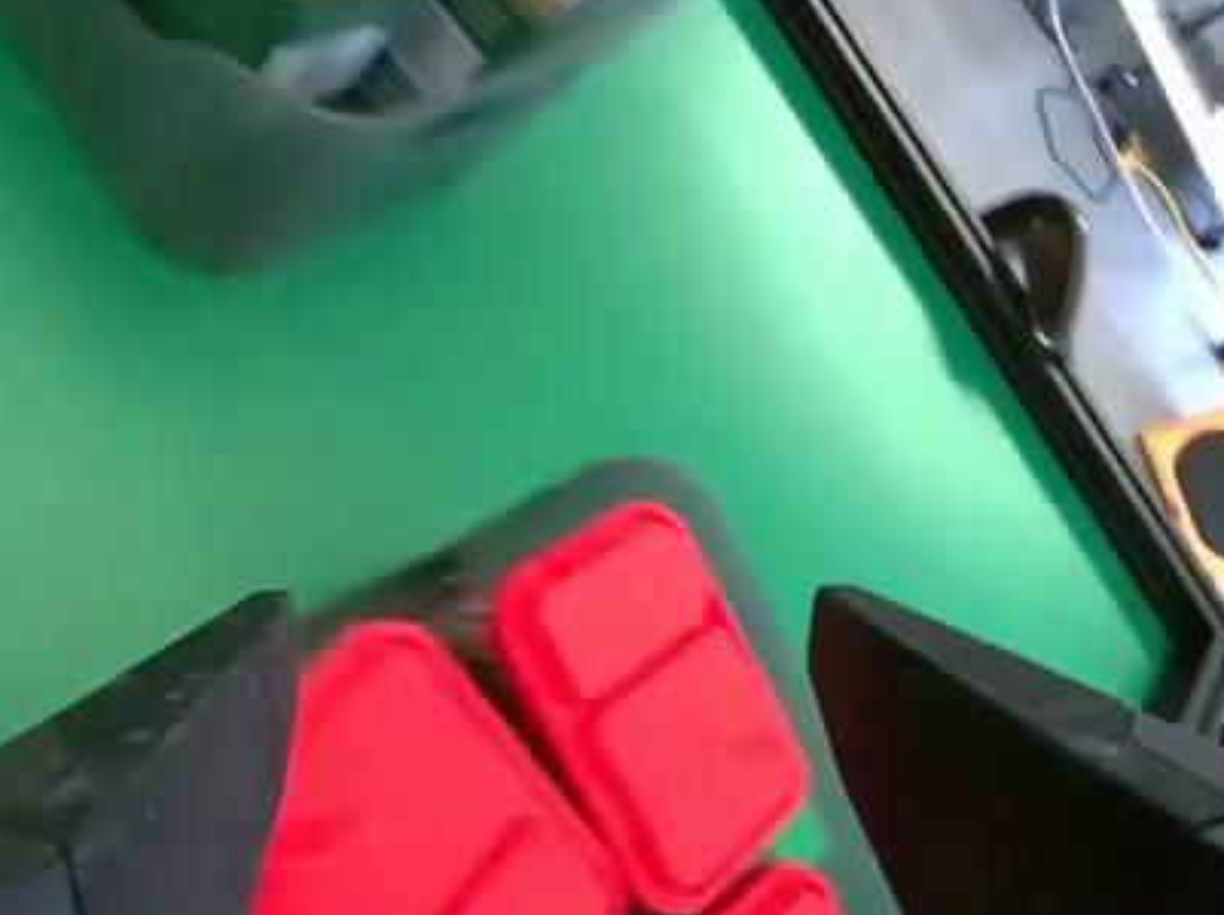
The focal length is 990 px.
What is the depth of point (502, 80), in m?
0.22
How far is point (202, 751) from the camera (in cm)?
7.3
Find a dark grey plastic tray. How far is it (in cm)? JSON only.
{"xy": [242, 172], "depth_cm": 20.7}
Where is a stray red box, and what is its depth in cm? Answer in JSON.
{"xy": [648, 699], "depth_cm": 17.4}
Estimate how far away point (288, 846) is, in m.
0.14
